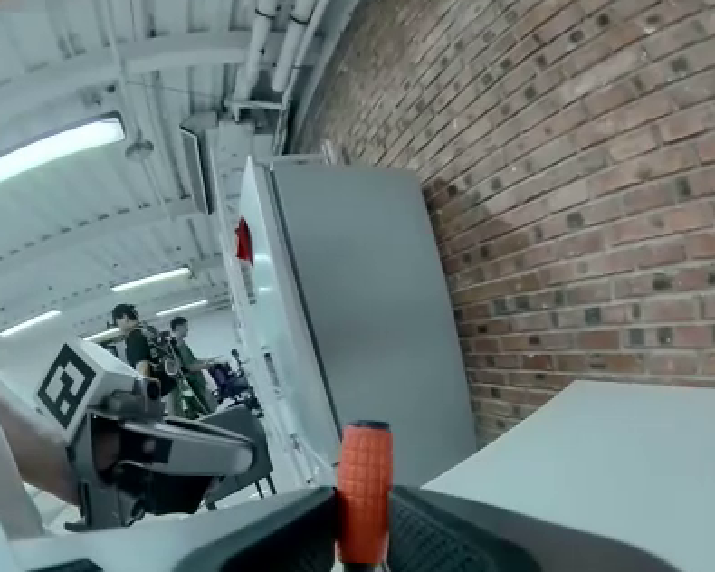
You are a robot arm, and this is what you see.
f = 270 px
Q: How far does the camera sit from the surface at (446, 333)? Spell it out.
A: eighty-eight centimetres
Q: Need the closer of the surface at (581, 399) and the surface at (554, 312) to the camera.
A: the surface at (581, 399)
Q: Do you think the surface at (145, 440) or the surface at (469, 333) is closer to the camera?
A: the surface at (145, 440)
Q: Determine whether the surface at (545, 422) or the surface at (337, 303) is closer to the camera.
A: the surface at (545, 422)
